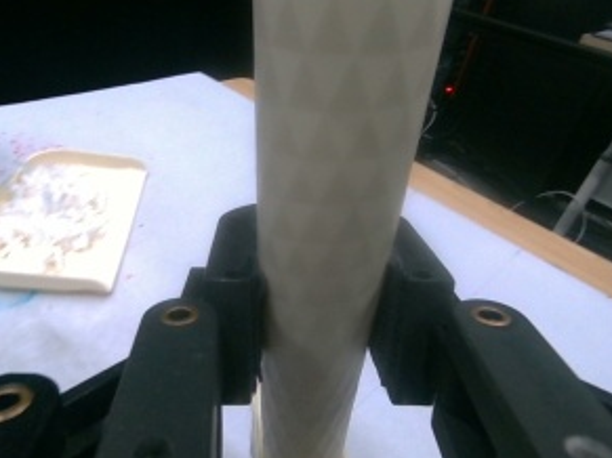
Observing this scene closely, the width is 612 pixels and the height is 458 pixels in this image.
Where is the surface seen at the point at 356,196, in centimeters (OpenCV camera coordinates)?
(0.7, -0.5, 6.7)

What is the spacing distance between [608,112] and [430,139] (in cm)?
67.8

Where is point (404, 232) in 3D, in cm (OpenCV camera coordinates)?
(2.0, 0.1, 9.5)

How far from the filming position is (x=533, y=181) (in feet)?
5.77

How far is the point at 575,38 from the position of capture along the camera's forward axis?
1.62m

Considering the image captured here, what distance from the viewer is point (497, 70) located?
5.942ft

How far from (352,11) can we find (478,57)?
2.06 meters

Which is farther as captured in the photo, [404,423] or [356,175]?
[404,423]

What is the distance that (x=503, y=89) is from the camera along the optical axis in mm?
1799

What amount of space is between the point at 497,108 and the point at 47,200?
1.81 meters

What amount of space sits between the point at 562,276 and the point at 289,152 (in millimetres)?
434

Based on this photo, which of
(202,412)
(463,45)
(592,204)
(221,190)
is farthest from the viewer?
(463,45)

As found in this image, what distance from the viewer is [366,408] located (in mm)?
282

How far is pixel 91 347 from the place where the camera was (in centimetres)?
27.7

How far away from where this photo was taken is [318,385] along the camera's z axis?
0.09 meters

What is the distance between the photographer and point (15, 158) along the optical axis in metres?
0.43

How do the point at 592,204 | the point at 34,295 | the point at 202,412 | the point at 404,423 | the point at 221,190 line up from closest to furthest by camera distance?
the point at 202,412 → the point at 404,423 → the point at 34,295 → the point at 221,190 → the point at 592,204

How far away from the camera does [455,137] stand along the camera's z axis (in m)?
2.06

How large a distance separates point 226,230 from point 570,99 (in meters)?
1.78

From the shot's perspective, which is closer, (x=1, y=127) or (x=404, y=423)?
(x=404, y=423)

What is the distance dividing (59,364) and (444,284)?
262 millimetres

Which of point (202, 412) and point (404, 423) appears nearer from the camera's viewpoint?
point (202, 412)

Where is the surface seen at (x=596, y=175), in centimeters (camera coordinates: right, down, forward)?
(90.0, -16.7, 148.5)
